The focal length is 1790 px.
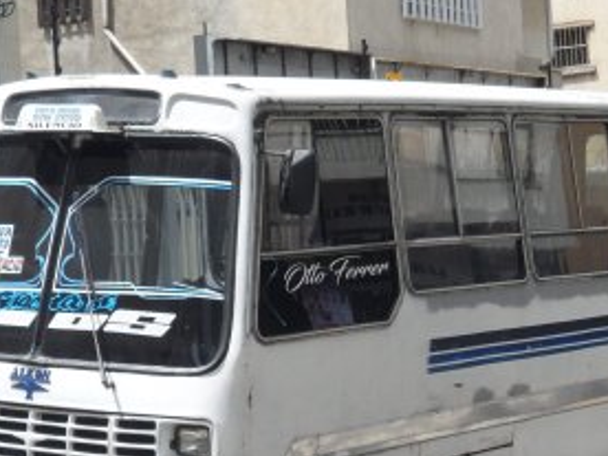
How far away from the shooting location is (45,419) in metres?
8.84

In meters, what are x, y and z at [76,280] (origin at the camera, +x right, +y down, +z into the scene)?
(-1.14, 0.26, 8.98)

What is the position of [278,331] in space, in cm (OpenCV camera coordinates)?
(-12, 50, 872)

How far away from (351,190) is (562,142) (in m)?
2.17

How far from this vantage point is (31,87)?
9.42 meters

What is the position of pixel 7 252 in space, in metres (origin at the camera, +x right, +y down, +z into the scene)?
(-1.53, 0.13, 9.29)

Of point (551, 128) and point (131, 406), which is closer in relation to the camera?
point (131, 406)

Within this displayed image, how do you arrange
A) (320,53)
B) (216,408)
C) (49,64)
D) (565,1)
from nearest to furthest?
(216,408), (320,53), (49,64), (565,1)

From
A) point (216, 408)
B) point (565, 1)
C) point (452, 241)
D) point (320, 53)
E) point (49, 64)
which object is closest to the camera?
point (216, 408)

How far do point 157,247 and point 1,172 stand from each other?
1176 mm

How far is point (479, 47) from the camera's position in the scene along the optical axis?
26.6m

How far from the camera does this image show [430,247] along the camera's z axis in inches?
387

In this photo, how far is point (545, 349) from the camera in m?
10.6

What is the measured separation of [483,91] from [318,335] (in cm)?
227

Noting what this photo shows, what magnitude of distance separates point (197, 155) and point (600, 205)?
11.3 ft

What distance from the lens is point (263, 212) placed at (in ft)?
28.8

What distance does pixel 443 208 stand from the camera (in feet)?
32.8

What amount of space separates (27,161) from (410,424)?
2451 millimetres

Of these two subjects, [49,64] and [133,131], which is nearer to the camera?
[133,131]

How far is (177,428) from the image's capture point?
843 centimetres

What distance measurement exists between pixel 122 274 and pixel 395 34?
1635 cm

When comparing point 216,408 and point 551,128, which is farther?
point 551,128

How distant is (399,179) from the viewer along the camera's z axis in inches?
383
